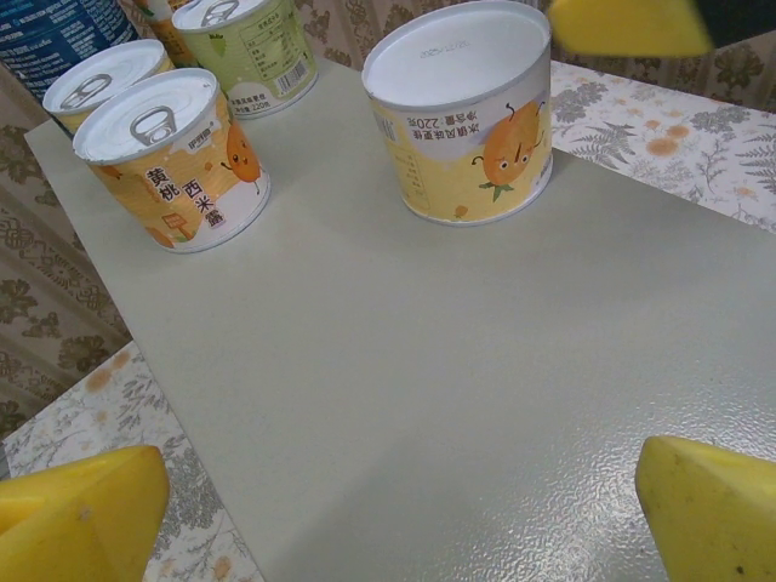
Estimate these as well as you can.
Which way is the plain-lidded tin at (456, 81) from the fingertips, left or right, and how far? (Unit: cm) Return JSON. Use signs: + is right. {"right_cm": 2.2}
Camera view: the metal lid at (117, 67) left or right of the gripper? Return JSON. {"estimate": "left"}
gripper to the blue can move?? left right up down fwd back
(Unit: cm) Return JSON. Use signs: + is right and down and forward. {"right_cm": -20.8, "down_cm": -8.7, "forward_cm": 24.7}
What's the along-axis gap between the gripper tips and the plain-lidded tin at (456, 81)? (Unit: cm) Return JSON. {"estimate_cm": 12.1}
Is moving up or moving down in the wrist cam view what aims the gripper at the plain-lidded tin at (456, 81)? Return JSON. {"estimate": "up"}
